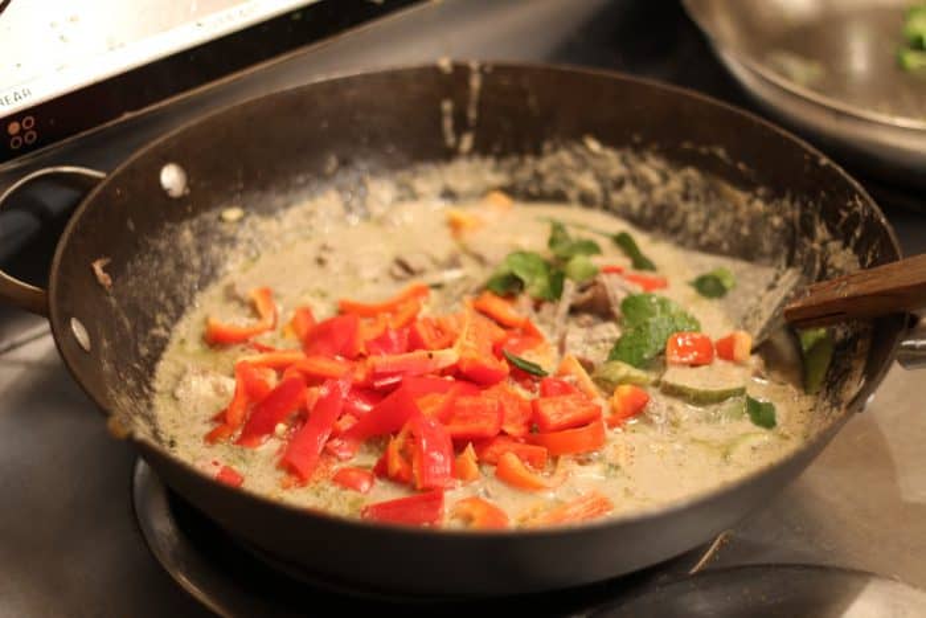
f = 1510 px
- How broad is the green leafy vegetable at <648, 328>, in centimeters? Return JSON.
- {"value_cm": 3.9}
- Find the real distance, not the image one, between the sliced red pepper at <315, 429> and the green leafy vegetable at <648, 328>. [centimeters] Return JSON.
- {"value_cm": 15.8}
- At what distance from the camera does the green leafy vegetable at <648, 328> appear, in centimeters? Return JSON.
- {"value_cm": 67.2}
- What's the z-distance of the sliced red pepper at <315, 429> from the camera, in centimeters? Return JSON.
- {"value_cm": 62.0}
